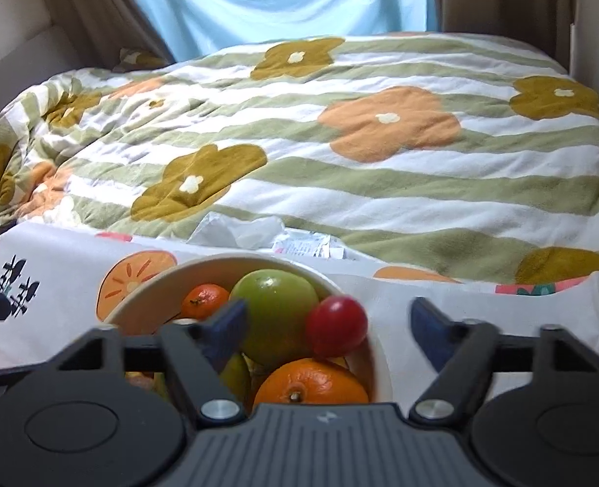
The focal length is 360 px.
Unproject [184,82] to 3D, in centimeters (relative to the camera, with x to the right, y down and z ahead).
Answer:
(-38.8, -52.1, 107.6)

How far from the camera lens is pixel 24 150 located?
2.978 ft

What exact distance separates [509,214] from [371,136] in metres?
0.30

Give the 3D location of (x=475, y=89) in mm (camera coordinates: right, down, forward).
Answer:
(392, -343, 696)

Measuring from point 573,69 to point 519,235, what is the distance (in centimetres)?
92.6

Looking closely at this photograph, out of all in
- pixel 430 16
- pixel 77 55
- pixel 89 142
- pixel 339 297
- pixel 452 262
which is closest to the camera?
pixel 339 297

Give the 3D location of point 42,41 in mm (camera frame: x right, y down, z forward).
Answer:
(-1222, -893, 1180)

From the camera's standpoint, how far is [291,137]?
0.71 m

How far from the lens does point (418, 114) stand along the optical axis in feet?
2.22

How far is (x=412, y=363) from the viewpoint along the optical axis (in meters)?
0.20

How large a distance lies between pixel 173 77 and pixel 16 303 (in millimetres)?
1004

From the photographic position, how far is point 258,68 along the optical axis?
3.350 ft

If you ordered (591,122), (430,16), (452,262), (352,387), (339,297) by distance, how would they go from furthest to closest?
(430,16), (591,122), (452,262), (339,297), (352,387)

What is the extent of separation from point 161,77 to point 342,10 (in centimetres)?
73.7

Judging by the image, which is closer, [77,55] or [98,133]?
[98,133]

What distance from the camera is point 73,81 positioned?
1.21m

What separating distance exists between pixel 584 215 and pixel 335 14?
1.22 meters

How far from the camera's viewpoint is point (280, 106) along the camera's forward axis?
32.02 inches

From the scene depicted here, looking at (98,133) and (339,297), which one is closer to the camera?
(339,297)

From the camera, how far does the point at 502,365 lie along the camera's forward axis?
0.265 feet

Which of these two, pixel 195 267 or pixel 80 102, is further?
pixel 80 102

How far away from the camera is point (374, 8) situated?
1.17 metres
